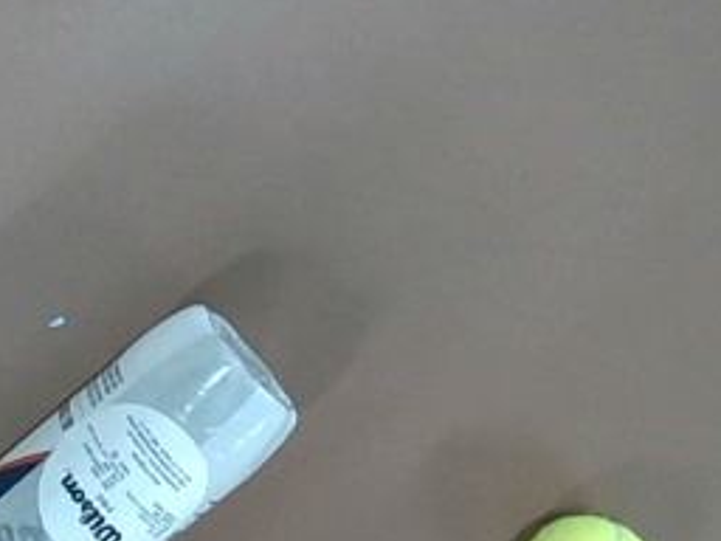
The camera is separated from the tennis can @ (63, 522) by 16.7 inches.
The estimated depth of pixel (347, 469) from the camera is 20.4 inches.
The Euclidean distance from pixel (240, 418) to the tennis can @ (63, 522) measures 3.2 inches.
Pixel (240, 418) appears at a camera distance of 17.1 inches.
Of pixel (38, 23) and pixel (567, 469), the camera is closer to pixel (38, 23).
